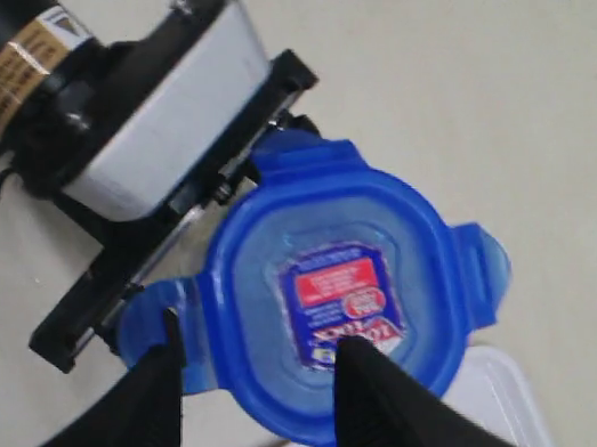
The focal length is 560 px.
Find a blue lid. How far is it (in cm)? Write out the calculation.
Location: (333, 251)
Edges: (214, 237), (446, 387)
Size in pixels = sqrt((446 - 214)^2 + (387 - 237)^2) = 276 px
Physical size: about 8.7 cm
Distance from the camera = focal length * physical size / size in pixels = 560 * 8.7 / 276 = 17.7 cm
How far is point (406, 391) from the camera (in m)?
0.090
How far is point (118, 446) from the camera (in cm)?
7.5
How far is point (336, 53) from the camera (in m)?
0.388
